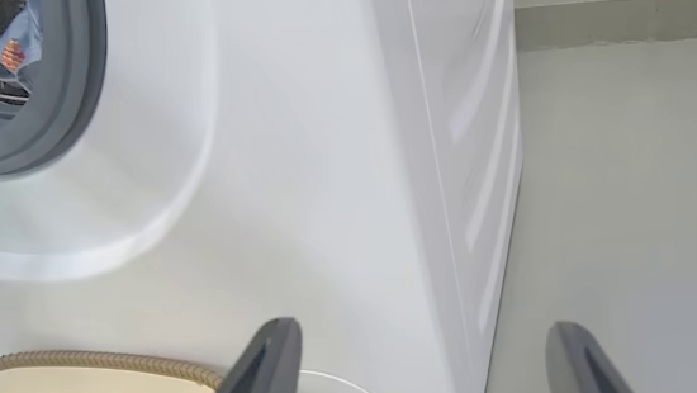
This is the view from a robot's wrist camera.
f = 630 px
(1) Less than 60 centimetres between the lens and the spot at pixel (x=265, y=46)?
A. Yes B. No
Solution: A
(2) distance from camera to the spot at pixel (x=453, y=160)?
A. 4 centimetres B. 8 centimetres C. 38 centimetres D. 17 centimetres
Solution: C
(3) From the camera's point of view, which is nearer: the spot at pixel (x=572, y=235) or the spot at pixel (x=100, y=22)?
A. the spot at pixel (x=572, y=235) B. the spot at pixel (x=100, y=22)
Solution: B
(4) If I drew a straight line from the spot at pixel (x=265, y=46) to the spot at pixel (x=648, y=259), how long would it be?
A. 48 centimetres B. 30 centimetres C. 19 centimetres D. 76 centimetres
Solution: A
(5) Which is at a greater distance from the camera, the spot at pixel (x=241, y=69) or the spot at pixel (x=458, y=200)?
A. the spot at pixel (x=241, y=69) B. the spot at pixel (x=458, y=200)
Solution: B
